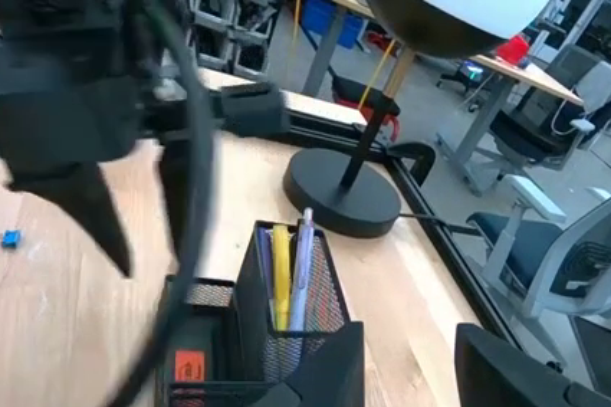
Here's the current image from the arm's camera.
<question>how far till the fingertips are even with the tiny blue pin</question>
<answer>~23.1 cm</answer>
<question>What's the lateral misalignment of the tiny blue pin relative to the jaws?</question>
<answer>left by 27.8 cm</answer>
